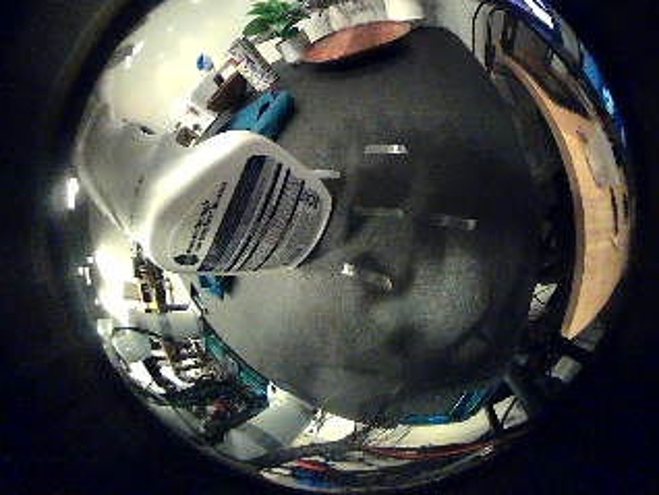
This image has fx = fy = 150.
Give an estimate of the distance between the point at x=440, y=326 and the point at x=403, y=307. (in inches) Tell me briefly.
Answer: Best guess: 1.6 inches.
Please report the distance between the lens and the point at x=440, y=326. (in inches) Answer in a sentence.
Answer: The camera is 4.5 inches from the point at x=440, y=326.
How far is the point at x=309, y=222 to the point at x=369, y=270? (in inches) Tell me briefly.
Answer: Close to 2.8 inches.
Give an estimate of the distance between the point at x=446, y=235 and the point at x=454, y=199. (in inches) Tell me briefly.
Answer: Best guess: 1.4 inches.
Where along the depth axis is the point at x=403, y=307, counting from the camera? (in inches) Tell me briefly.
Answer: Looks like 5.1 inches.
